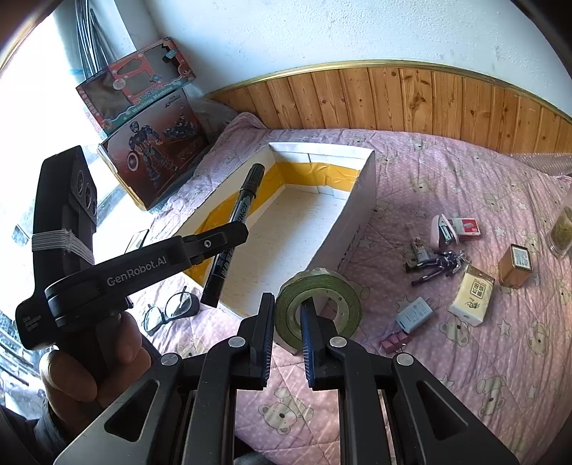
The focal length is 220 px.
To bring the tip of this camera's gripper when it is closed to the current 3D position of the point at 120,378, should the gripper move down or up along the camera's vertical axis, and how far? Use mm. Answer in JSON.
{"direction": "down", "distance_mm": 50}

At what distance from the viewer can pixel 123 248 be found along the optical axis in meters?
0.595

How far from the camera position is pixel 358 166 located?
34.6cm

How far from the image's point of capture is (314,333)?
0.086 metres

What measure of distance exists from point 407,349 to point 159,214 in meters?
0.739

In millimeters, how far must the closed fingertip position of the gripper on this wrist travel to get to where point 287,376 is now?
184

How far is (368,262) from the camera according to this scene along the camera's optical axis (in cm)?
32.4

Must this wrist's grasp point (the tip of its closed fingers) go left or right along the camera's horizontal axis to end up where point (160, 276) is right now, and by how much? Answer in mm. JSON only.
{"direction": "left", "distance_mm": 63}

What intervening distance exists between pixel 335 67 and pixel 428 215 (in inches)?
19.75

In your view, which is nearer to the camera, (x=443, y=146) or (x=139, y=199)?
(x=443, y=146)

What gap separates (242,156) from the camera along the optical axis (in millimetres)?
704

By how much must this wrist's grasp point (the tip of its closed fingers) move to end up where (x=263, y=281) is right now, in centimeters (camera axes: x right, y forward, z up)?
(-3.8, 22.9, -2.8)

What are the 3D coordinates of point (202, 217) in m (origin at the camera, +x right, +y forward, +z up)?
(-0.141, 0.350, 0.041)

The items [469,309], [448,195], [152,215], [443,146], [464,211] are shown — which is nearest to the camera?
[469,309]

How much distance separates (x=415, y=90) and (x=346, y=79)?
205mm

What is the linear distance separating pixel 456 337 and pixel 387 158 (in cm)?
43.2

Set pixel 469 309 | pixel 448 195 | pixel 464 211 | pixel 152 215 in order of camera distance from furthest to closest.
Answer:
pixel 152 215, pixel 448 195, pixel 464 211, pixel 469 309

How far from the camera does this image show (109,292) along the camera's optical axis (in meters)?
0.072

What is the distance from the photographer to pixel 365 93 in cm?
51.0

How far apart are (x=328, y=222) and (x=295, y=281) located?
0.304 meters

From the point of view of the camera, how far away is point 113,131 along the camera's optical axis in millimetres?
516

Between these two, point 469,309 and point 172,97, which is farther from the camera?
point 172,97

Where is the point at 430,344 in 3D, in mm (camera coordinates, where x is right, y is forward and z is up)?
(185, 215, -132)

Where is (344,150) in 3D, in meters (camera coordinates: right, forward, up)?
(0.098, 0.336, 0.153)

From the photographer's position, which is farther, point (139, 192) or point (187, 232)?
point (139, 192)

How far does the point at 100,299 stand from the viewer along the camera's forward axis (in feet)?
0.226

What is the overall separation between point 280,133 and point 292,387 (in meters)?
0.778
